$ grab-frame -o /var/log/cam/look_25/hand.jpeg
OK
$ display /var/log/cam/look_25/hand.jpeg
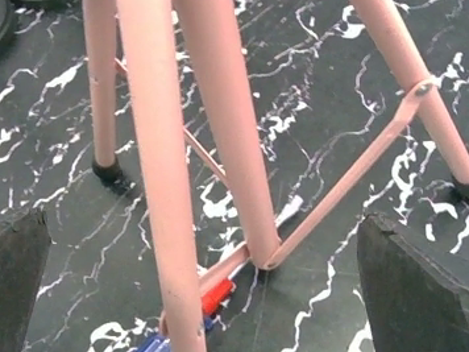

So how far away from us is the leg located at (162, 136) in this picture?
Roughly 15.5 centimeters.
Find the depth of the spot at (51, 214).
Roughly 41.5 centimeters.
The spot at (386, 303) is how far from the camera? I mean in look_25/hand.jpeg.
Roughly 12.4 centimeters.
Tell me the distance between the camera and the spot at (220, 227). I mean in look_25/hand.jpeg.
Roughly 39.2 centimeters.
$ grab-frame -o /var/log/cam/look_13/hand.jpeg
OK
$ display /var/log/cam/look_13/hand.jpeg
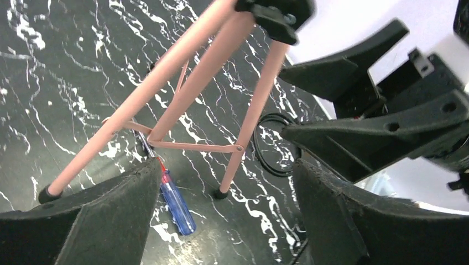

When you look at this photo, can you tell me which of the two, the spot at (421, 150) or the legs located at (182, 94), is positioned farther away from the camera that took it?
The legs located at (182, 94).
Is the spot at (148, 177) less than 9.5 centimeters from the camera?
No.
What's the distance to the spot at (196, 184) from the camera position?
Roughly 38.5 centimeters.
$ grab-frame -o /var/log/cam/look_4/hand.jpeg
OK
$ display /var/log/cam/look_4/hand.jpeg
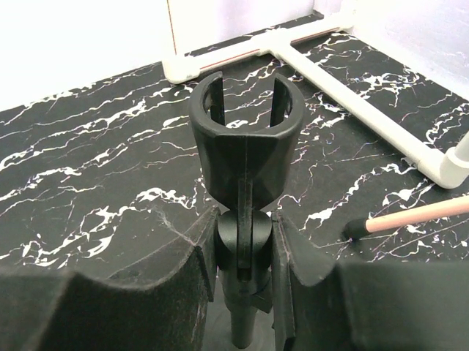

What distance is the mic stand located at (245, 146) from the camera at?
Roughly 9.8 centimeters.
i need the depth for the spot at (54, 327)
Roughly 3.4 centimeters.
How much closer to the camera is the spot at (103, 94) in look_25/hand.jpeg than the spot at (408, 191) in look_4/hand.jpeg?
6.8 centimeters.
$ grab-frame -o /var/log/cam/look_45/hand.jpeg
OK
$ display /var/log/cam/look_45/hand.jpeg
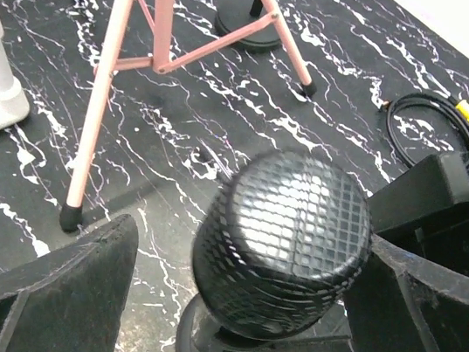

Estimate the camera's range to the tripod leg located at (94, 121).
Roughly 32.9 centimeters.
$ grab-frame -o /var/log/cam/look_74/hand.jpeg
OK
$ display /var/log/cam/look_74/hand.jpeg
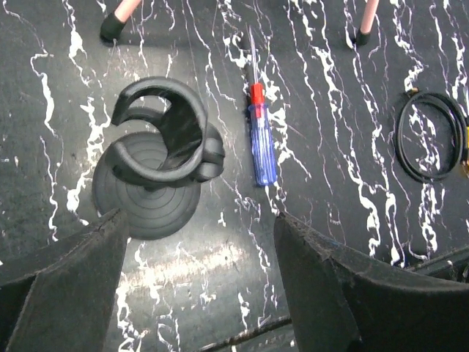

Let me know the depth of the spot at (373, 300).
Roughly 6.6 centimeters.
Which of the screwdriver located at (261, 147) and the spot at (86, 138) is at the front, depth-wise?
The spot at (86, 138).
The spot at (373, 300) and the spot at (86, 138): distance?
Roughly 30.8 centimeters.
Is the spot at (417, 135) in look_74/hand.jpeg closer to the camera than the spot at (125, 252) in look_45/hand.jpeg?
No.
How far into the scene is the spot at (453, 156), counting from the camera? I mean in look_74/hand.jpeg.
Roughly 54.0 centimeters.
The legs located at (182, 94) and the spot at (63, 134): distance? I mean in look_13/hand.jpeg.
Roughly 19.0 centimeters.
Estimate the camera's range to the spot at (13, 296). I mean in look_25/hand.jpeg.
Roughly 12.7 centimeters.
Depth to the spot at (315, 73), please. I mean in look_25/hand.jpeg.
Roughly 45.1 centimeters.
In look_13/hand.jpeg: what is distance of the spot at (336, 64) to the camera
Roughly 24.1 centimeters.
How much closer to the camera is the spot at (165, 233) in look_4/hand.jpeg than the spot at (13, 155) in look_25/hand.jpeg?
11.6 centimeters.
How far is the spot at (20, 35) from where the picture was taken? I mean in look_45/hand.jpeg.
Roughly 48.5 centimeters.
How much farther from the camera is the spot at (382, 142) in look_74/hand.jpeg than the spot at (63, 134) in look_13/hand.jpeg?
16.5 centimeters.
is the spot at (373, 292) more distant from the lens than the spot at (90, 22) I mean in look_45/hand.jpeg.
No.
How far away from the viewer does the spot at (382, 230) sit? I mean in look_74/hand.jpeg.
Roughly 46.2 centimeters.
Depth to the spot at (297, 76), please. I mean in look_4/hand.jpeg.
Roughly 51.7 centimeters.
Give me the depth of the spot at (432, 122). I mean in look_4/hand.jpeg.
Roughly 44.9 centimeters.
